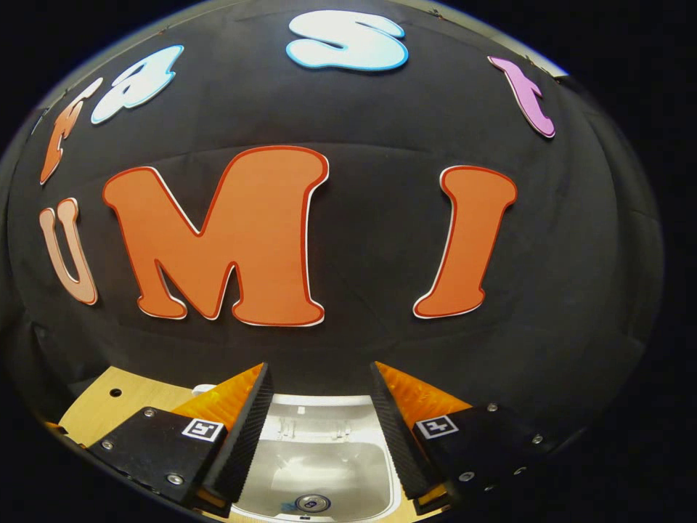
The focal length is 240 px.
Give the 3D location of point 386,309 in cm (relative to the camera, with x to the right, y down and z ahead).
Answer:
(6.1, 8.4, 35.0)

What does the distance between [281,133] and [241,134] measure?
5.0 centimetres

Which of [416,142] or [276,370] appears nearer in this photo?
[416,142]

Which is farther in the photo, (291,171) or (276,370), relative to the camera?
(276,370)

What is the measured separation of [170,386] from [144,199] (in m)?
0.68

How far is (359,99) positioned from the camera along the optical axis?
0.743ft

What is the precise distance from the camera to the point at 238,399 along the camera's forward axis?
0.286 ft

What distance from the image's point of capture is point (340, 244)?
0.29 m

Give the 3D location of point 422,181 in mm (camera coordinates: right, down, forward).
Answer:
(99, -118, 278)

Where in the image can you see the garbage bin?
(321, 465)

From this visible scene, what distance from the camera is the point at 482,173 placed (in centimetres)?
28.2

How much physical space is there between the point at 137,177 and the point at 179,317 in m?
0.27

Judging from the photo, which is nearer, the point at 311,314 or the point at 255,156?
the point at 255,156

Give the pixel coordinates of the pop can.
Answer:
[311, 503]

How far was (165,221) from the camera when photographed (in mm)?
232

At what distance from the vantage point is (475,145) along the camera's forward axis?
0.881ft

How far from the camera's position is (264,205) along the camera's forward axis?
0.25 metres

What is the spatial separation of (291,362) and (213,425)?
363 mm

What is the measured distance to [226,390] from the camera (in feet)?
0.31
